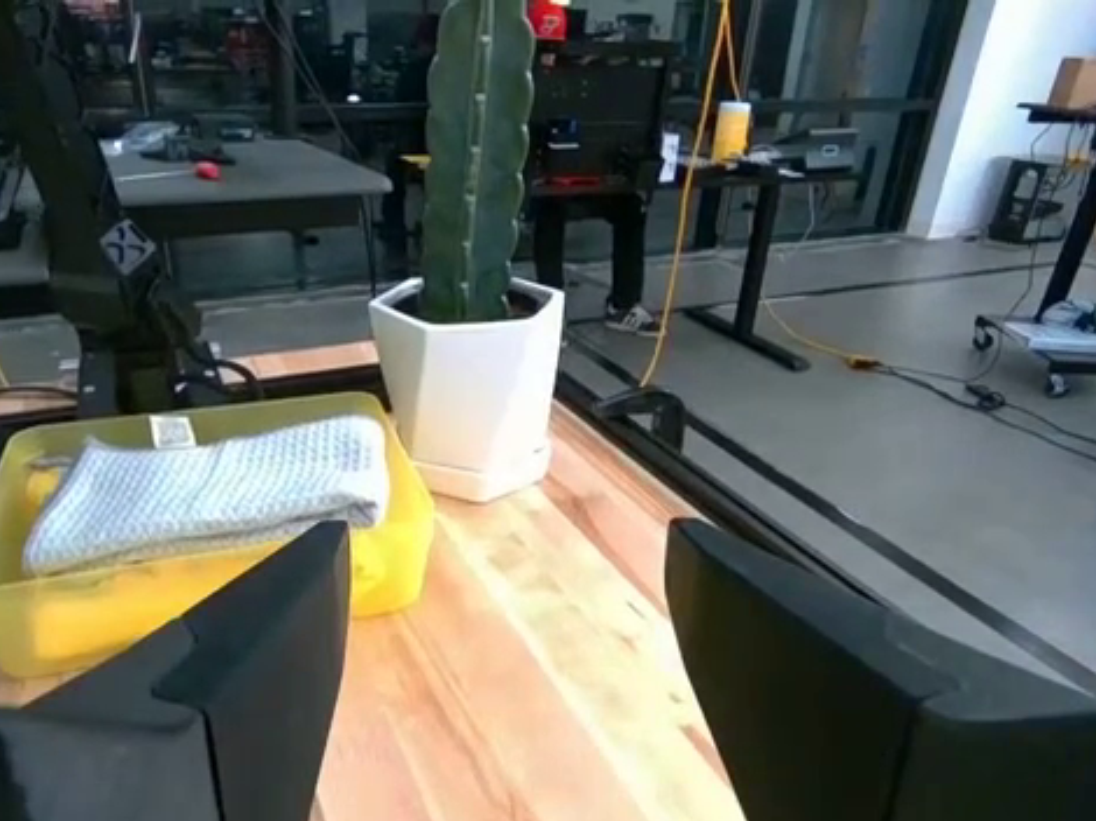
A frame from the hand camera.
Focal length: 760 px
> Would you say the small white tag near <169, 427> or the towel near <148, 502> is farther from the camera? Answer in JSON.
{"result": "small white tag"}
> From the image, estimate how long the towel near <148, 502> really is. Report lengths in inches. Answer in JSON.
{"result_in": 8}
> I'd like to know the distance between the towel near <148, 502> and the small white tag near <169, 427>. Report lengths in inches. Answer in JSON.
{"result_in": 3}
